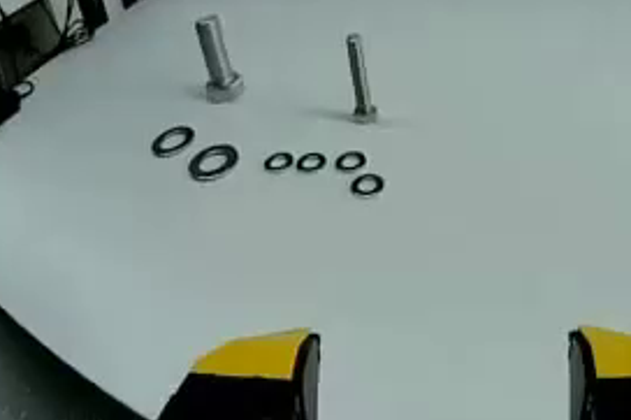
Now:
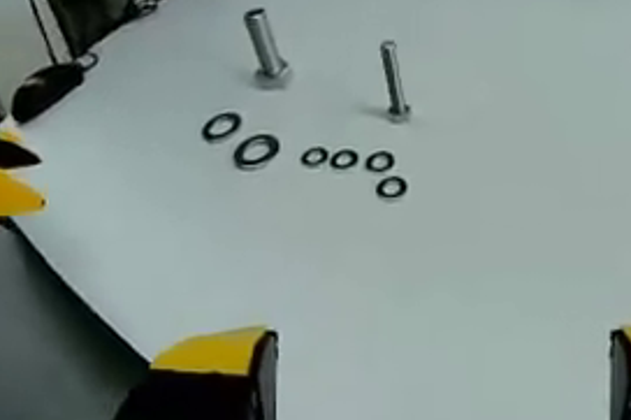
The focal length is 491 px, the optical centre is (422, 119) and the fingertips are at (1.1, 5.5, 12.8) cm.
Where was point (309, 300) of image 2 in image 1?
[289, 304]
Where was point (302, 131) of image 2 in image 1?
[262, 138]
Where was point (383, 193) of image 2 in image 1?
[359, 191]
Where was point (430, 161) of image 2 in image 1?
[402, 158]
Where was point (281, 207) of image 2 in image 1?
[245, 216]
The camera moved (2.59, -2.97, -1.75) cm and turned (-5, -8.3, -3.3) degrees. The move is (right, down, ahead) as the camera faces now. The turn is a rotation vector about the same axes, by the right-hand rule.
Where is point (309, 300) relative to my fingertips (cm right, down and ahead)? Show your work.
In image 1: (289, 304)
Lens distortion: significant, but it mostly cancels in the depth
Corrected for the turn = (289, 304) rotated by (5, 8.3, 3.3) degrees = (357, 247)
Parallax in y = 247 - 300 = -53 px
Pixels from centre = 247 - 119 = 128 px
Depth = (focal length × move down - pixels from centre × move ahead) / parallax = (491 × (-2.97) - 128 × (-1.75)) / (-53) = (-1458.27 - (-224)) / (-53) = -1234.27 / (-53) = 23.3 cm
Right of the camera ≈ -5.8 cm
Down from the camera ≈ 9.3 cm
Offset = (right, down, depth) - fingertips = (-5.8, 9.3, 23.3) - (1.1, 5.5, 12.8) = (-6.9, 3.8, 10.5) cm
Would the fingertips close on that exact spot? no
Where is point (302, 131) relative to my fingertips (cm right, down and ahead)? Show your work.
In image 1: (262, 138)
Lens distortion: small
Corrected for the turn = (262, 138) rotated by (5, 8.3, 3.3) degrees = (338, 88)
Parallax in y = 88 - 131 = -43 px
Pixels from centre = 88 - 119 = -31 px
Depth = (focal length × move down - pixels from centre × move ahead) / parallax = (491 × (-2.97) - (-31) × (-1.75)) / (-43) = (-1458.27 - 54.25) / (-43) = -1512.52 / (-43) = 35.2 cm
Right of the camera ≈ -8.8 cm
Down from the camera ≈ 0.9 cm
Offset = (right, down, depth) - fingertips = (-8.8, 0.9, 35.2) - (1.1, 5.5, 12.8) = (-9.9, -4.6, 22.4) cm
Would the fingertips close on that exact spot? no
